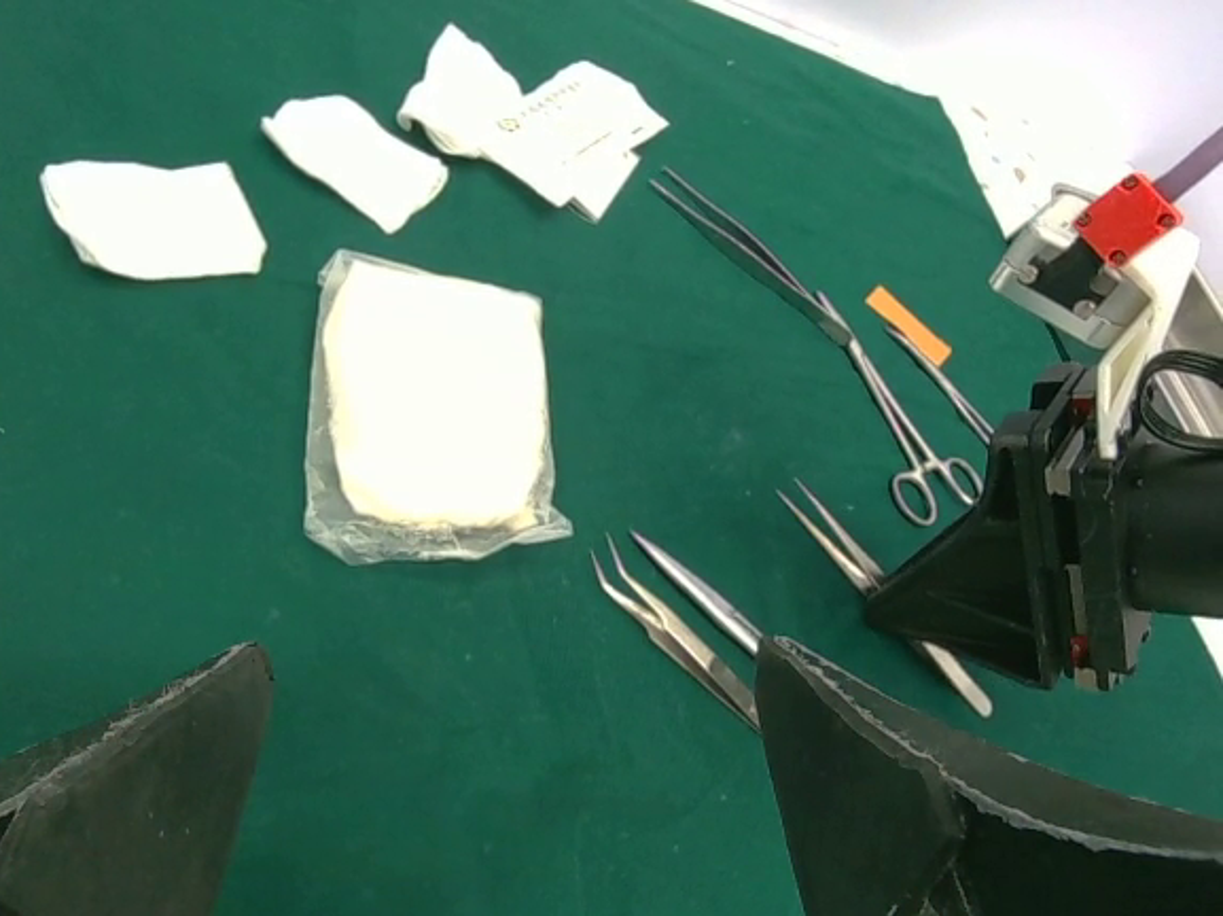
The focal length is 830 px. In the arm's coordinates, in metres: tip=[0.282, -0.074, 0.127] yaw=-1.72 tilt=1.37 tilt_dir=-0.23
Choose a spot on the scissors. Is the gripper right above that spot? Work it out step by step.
Scissors: at (711, 221)
Going straight down, the gripper lands at: (369, 780)
Offset right in the picture ≈ 0.150 m
Offset up in the picture ≈ 0.304 m
Picture right, in the arm's axes = (cos(yaw), sin(yaw)) = (cos(-1.72), sin(-1.72)) = (-0.149, -0.989)
Picture up, in the arm's axes = (-sin(yaw), cos(yaw)) = (0.989, -0.149)
Move = offset right × picture right + offset up × picture up = 0.150 × (-0.149, -0.989) + 0.304 × (0.989, -0.149) = (0.278, -0.194) m
Goal = tip + move = (0.282, -0.074) + (0.278, -0.194) = (0.560, -0.268) m
Distance to move = √(0.278² + (-0.194)²) = 0.339 m
Lined up (within 0.02 m)? 0.339 ≥ 0.02, so no
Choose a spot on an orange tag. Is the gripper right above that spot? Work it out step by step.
Orange tag: at (880, 302)
Going straight down, the gripper lands at: (369, 780)
Offset right in the picture ≈ 0.264 m
Offset up in the picture ≈ 0.290 m
Picture right, in the arm's axes = (cos(yaw), sin(yaw)) = (cos(-1.72), sin(-1.72)) = (-0.149, -0.989)
Picture up, in the arm's axes = (-sin(yaw), cos(yaw)) = (0.989, -0.149)
Move = offset right × picture right + offset up × picture up = 0.264 × (-0.149, -0.989) + 0.290 × (0.989, -0.149) = (0.247, -0.304) m
Goal = tip + move = (0.282, -0.074) + (0.247, -0.304) = (0.529, -0.378) m
Distance to move = √(0.247² + (-0.304)²) = 0.392 m
Lined up (within 0.02 m)? 0.392 ≥ 0.02, so no
